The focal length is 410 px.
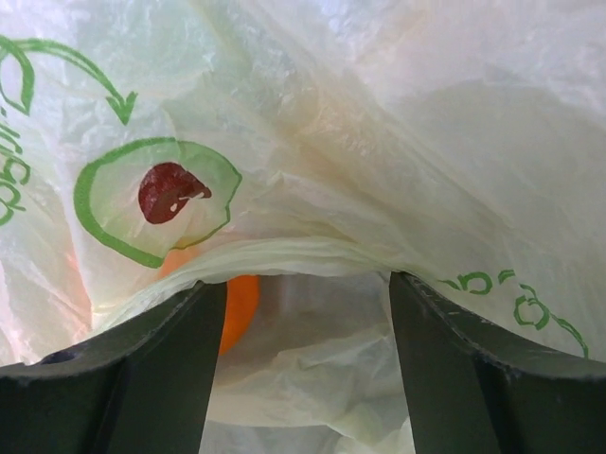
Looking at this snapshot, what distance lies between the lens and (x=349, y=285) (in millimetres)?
182

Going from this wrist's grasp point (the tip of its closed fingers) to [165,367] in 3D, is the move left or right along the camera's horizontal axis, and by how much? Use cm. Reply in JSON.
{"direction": "left", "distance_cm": 3.1}

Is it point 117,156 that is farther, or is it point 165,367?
point 117,156

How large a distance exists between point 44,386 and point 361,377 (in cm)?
14.0

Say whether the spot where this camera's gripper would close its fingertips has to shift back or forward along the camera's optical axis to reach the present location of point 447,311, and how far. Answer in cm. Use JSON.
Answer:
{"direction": "back", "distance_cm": 4.9}

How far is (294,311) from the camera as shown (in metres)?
0.185

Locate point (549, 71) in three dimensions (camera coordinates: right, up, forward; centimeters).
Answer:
(9.4, 5.9, 15.2)

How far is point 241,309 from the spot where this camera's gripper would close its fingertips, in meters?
0.041

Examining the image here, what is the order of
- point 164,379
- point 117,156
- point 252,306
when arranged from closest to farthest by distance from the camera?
point 164,379, point 117,156, point 252,306

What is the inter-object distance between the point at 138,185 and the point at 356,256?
8.5cm

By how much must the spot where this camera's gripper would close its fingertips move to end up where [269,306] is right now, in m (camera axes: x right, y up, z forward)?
(-0.017, -0.017, 0.038)

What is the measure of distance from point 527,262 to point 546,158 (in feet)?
0.137

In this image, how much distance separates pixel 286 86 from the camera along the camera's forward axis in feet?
0.517

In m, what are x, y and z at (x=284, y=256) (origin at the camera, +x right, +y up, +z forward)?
(-0.006, -0.011, 0.146)

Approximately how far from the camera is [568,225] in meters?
0.158

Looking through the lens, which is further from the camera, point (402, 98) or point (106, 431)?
point (402, 98)

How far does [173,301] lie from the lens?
0.111 m

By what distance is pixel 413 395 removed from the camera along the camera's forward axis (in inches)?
4.60

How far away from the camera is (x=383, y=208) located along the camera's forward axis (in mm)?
161

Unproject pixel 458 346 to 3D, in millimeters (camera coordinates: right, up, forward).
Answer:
(31, -24, 81)

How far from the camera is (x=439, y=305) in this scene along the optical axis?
0.105m

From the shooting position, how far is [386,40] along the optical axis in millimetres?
158

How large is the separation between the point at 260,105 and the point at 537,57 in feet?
0.352

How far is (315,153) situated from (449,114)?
5.4cm

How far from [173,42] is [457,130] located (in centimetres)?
11.2

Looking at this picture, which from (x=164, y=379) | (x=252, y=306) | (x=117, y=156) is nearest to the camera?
(x=164, y=379)
